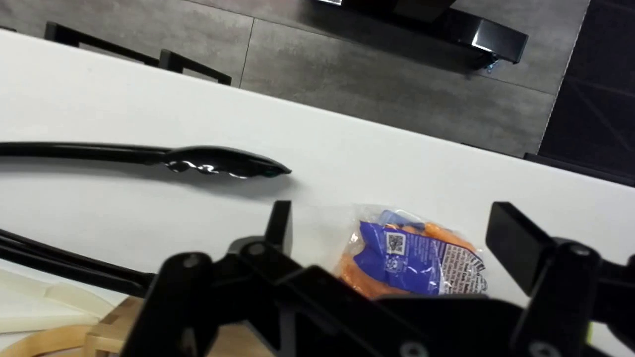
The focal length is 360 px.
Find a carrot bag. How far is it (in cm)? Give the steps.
Position in the image: (407, 257)
Edge pixels: (343, 253), (474, 247)
Size in pixels = √((474 − 343)² + (253 − 247)²) = 131 px
Real size ≈ 8.6 cm
Depth = focal length × real size ÷ size in pixels = 360 × 8.6 ÷ 131 = 23.6 cm
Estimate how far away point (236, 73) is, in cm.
105.1
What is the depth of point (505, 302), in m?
0.10
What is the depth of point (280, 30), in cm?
102.9
